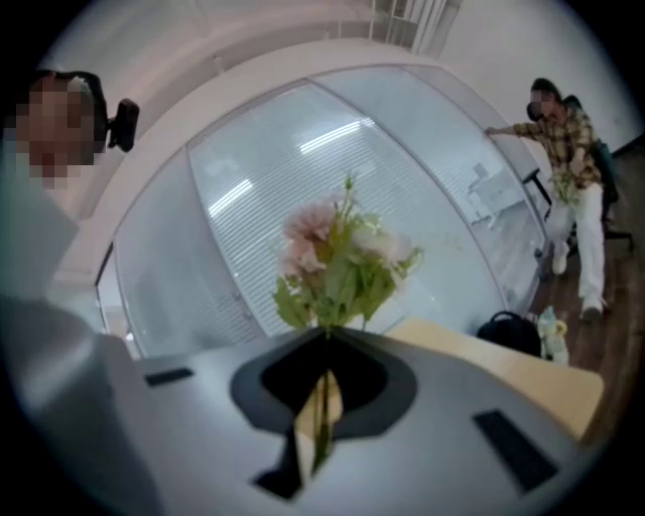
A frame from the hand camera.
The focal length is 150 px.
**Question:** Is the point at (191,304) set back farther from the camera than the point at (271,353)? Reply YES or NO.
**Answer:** YES

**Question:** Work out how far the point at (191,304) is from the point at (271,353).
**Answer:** About 863 mm apart.

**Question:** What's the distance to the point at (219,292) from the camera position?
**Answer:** About 597 mm from the camera.

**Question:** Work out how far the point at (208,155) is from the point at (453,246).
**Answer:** About 1500 mm apart.

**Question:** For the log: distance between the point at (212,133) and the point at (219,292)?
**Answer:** Close to 1101 mm.

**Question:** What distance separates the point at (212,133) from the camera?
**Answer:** 752 mm from the camera.

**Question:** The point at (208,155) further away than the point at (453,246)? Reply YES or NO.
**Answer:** YES

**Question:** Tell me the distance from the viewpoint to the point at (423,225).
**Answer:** 633 mm or so.

